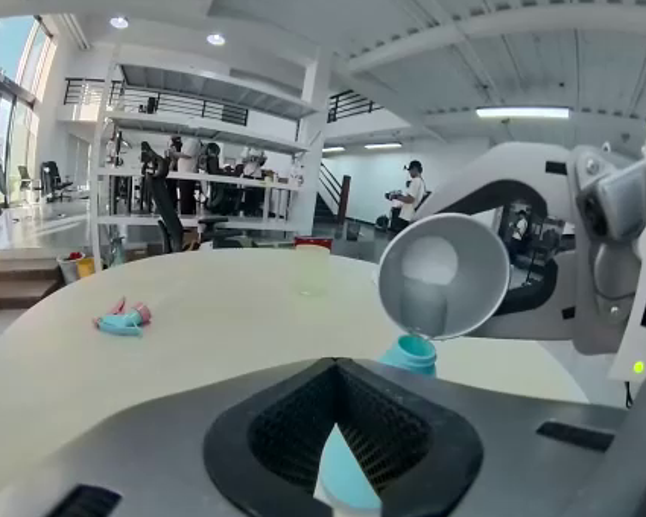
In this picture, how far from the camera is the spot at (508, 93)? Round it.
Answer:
~2.2 m
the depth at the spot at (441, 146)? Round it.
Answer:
~4.4 m
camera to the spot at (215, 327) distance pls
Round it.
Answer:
~0.3 m
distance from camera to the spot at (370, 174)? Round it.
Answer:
~5.6 m
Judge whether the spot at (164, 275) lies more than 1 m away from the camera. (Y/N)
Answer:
N
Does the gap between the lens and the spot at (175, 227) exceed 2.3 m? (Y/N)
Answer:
N
